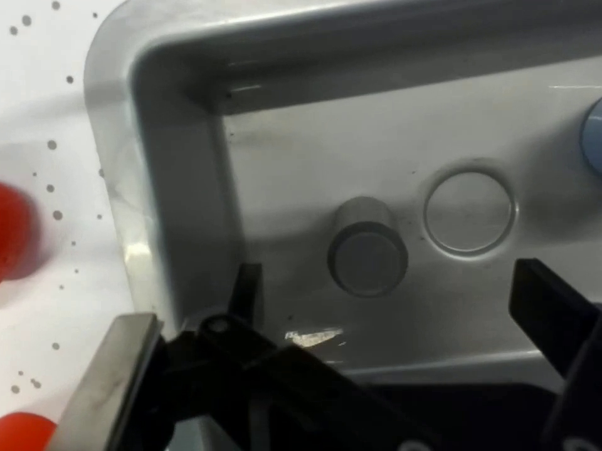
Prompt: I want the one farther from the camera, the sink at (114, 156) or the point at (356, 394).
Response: I'd go with the sink at (114, 156).

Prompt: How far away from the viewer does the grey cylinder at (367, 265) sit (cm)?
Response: Somewhere near 14.3 centimeters.

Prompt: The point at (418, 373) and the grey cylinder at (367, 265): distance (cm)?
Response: Roughly 9.6 centimeters in a straight line.

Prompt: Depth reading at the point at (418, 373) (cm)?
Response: Somewhere near 21.3 centimeters.

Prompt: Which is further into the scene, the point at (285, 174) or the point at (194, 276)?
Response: The point at (285, 174) is more distant.

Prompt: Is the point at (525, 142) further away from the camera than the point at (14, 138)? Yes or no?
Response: Yes.

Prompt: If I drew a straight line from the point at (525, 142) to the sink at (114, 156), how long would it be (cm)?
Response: About 15.8 centimeters apart.

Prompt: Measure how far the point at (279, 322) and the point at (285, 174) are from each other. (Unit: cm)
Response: About 7.0 centimeters.

